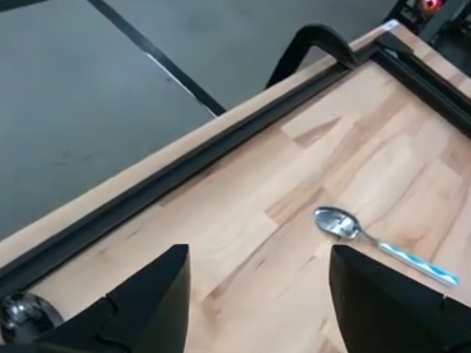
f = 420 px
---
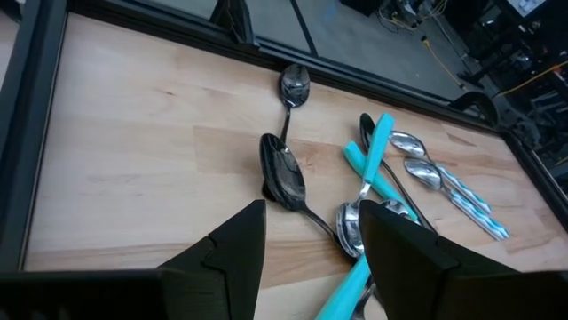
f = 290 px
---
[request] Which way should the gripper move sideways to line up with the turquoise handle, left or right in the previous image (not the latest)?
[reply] right
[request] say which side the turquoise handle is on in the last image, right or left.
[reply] right
